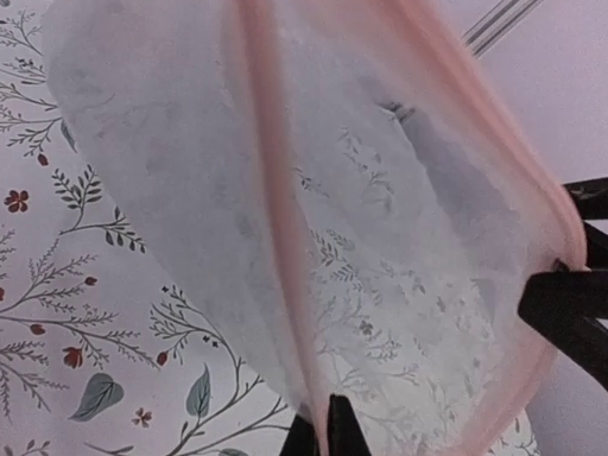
measured depth of the point at column 139, row 185: 26 cm
the point at column 139, row 185 to the point at column 45, row 103 dist: 10 cm
which nearer the point at column 45, row 103 or the point at column 341, row 309: the point at column 45, row 103
the point at column 92, row 220 z distance from camera: 23 cm
the point at column 173, row 272 distance from viewpoint: 25 cm
line length the point at column 65, row 151 to the point at column 173, row 272: 11 cm
the point at column 65, row 151 distance from lens: 24 cm
